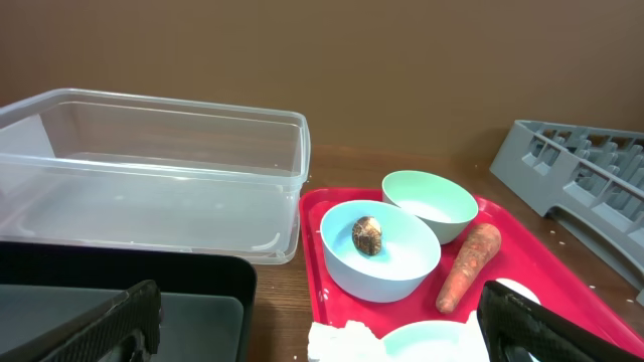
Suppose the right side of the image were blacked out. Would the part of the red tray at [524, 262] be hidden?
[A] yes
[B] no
[A]
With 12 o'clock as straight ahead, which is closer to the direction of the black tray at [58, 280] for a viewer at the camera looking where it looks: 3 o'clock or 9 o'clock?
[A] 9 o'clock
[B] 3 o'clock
[A]
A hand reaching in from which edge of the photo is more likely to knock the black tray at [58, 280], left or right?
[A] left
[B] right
[A]
